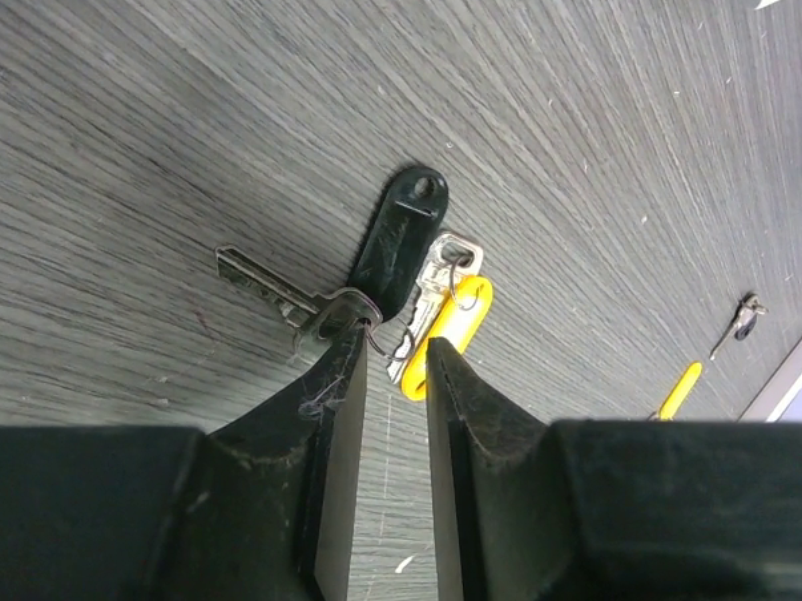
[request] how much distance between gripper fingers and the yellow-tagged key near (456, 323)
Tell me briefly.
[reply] Looks like 3 centimetres.
